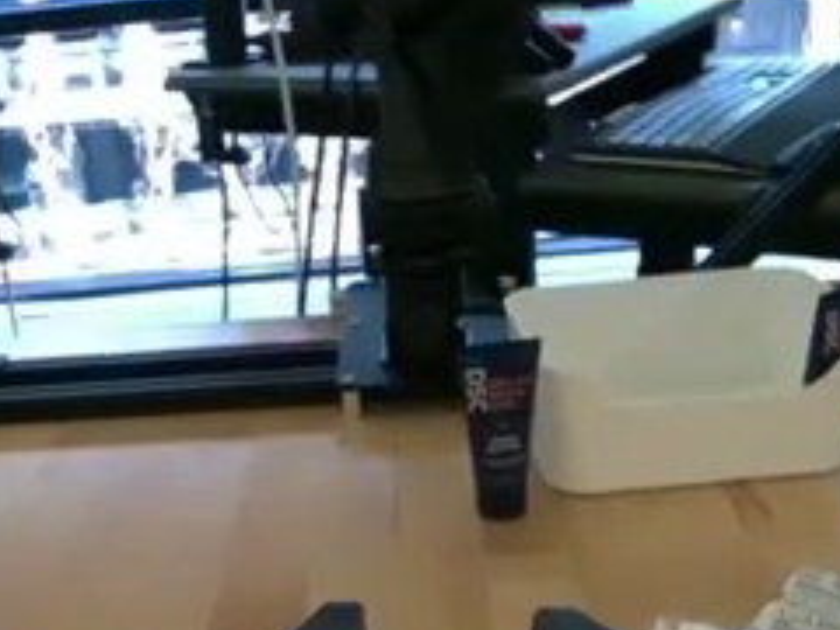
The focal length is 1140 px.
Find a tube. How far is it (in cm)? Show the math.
Location: (495, 362)
Endpoints: (500, 344), (500, 519)
Apparent size = 519 - 344 = 175 px
Real size ≈ 10.1 cm
Depth = focal length · real size / apparent size = 1140 · 10.1 / 175 = 65.8 cm
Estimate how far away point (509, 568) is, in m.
0.595
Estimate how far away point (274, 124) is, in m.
1.180
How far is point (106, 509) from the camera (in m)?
0.686
